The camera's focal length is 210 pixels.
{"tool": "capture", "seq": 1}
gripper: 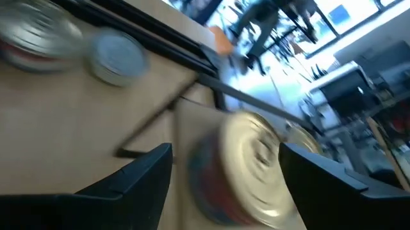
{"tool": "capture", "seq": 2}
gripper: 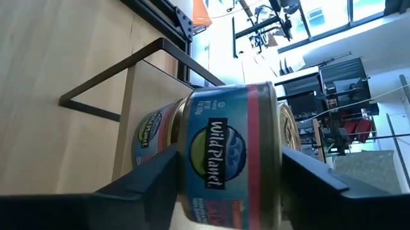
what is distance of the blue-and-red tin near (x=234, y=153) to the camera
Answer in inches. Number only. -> 3.3
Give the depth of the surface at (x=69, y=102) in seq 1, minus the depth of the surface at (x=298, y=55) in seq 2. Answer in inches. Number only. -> -160.5
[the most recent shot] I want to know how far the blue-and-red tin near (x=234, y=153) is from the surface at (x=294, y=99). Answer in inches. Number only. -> 154.4
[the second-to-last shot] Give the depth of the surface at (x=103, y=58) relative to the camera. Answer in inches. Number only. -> 11.2
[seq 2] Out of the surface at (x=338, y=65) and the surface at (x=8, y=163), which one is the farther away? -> surface at (x=338, y=65)
